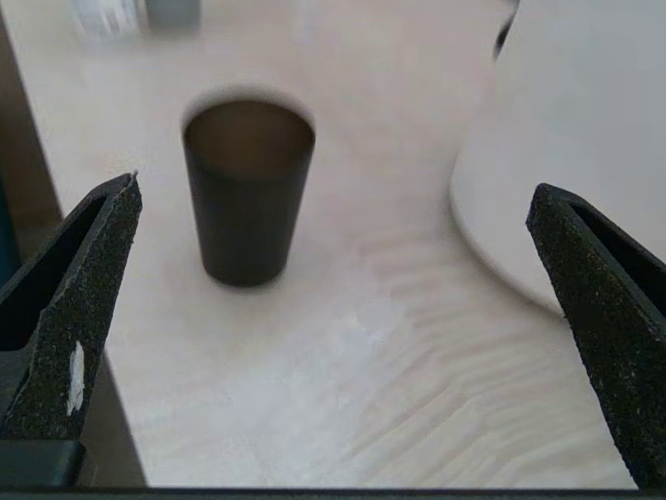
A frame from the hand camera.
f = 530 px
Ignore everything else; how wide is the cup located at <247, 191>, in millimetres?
66
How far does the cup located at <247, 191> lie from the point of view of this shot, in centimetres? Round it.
29
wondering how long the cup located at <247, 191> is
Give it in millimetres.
121
